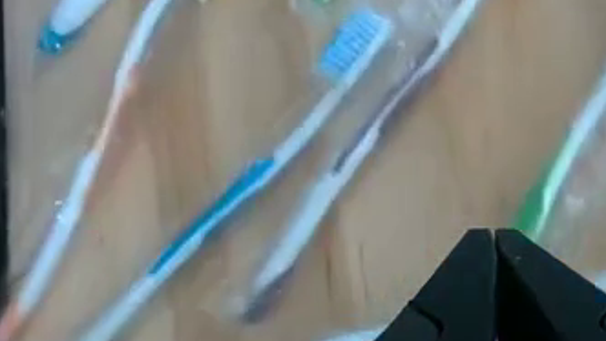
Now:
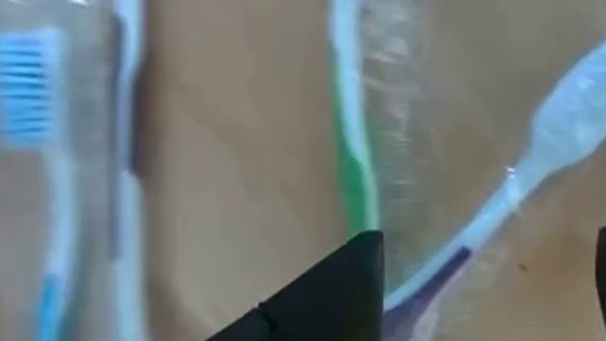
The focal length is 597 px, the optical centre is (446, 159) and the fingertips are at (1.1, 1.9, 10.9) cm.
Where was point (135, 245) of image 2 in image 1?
[350, 171]
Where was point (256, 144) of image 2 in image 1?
[472, 159]
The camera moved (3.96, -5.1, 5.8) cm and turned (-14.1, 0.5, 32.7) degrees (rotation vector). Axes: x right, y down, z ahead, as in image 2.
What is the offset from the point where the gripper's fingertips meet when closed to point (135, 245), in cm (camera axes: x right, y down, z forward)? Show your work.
Match in image 1: (350, 171)
Lens distortion: small
Without the rotation = (350, 171) rotated by (14.1, -0.5, -32.7) degrees = (324, 83)
Shift in x = 324 - 135 = 189 px
Pixels from centre = 324 - 446 = -122 px
Depth = (focal length * move right - pixels from centre * move ahead) / shift = (597 * 3.96 - (-122) * 5.8) / 189 = (2364.12 - (-707.6)) / 189 = 3071.72 / 189 = 16.3 cm
Right of the camera = (x - centre x) * depth / focal length = (135 - 446) * 16.3 / 597 = -8.5 cm
Down from the camera = (y - centre y) * depth / focal length = (245 - 159) * 16.3 / 597 = 2.3 cm
From the fingertips = (right, down, depth) - fingertips = (-8.5, 2.3, 16.3) - (1.1, 1.9, 10.9) = (-9.6, 0.4, 5.4) cm
Between the fingers? no
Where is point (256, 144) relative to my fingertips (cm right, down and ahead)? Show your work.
Match in image 1: (472, 159)
Lens distortion: small
Without the rotation = (472, 159) rotated by (14.1, -0.5, -32.7) degrees = (422, 4)
Shift in x = 422 - 256 = 166 px
Pixels from centre = 422 - 446 = -24 px
Depth = (focal length * move right - pixels from centre * move ahead) / shift = (597 * 3.96 - (-24) * 5.8) / 166 = (2364.12 - (-139.2)) / 166 = 2503.32 / 166 = 15.1 cm
Right of the camera = (x - centre x) * depth / focal length = (256 - 446) * 15.1 / 597 = -4.8 cm
Down from the camera = (y - centre y) * depth / focal length = (144 - 159) * 15.1 / 597 = -0.4 cm
From the fingertips = (right, down, depth) - fingertips = (-4.8, -0.4, 15.1) - (1.1, 1.9, 10.9) = (-5.9, -2.3, 4.2) cm
Between the fingers? no
